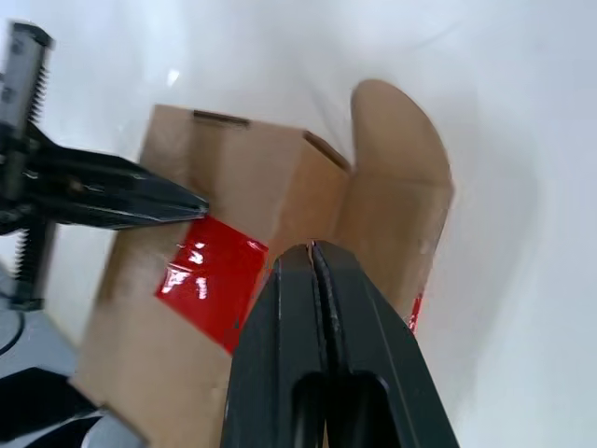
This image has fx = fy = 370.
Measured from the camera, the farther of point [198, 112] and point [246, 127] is point [198, 112].
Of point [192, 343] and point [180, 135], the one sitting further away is point [180, 135].
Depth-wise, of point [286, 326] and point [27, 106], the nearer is point [286, 326].
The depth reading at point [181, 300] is 0.150 metres.
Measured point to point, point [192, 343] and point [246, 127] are 0.085 metres apart.
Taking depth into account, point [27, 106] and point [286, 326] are 0.142 metres apart.
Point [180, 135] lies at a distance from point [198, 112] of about 0.015 metres.
